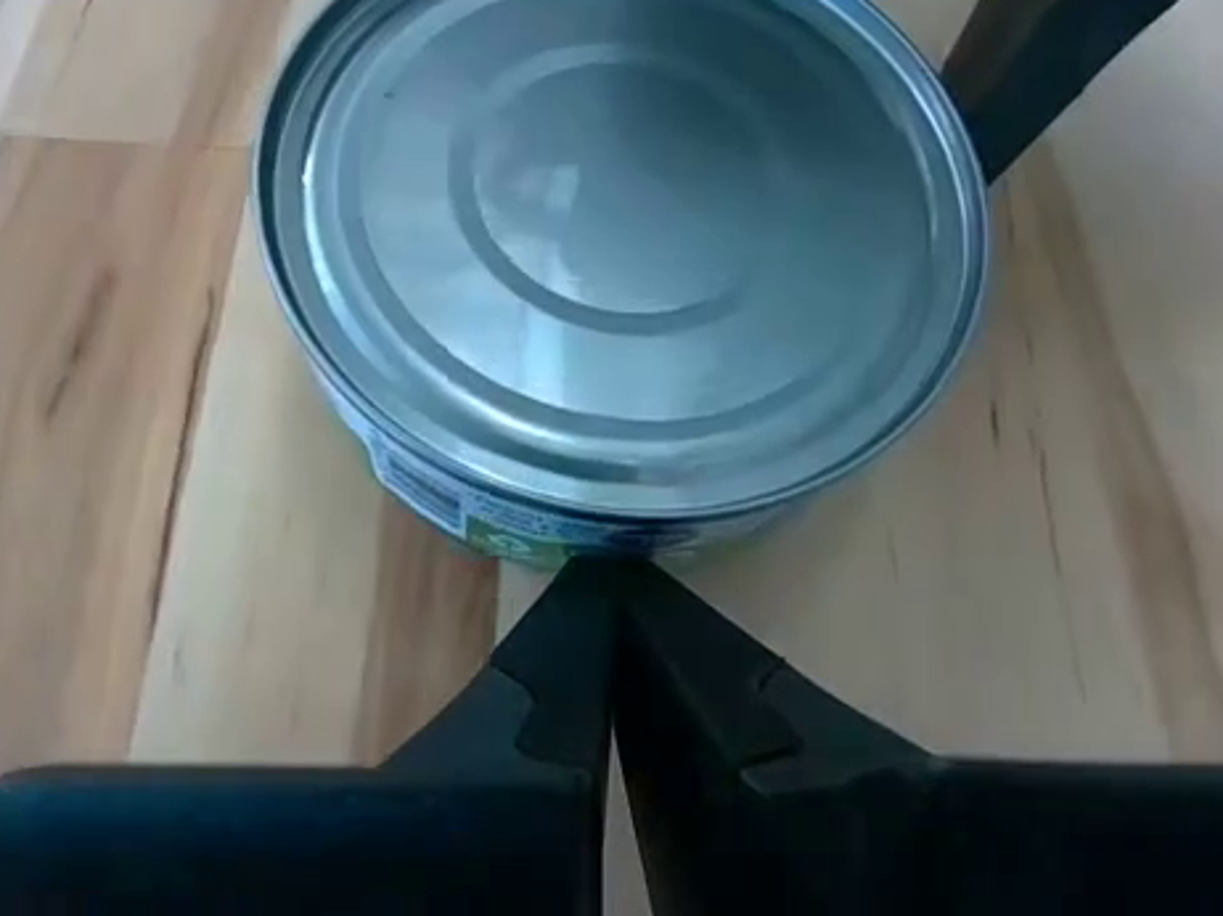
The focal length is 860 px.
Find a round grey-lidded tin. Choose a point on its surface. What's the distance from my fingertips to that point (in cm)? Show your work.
Where the fingertips would meet: pixel (617, 597), depth ~ 11.0 cm
Round grey-lidded tin: pixel (623, 186), depth ~ 9.6 cm
Ahead = object depth - fingertip depth = 9.6 - 11.0 = -1.4 cm
Right of the fingertips ~ -0.1 cm
Down from the fingertips ~ -4.8 cm
Straight-line distance = sqrt(ahead**2 + right**2 + down**2) = sqrt((-1.4)**2 + (-0.1)**2 + (-4.8)**2) = 5.0 cm
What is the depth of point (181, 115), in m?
0.144
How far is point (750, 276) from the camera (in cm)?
9.4
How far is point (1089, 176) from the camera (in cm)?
15.1
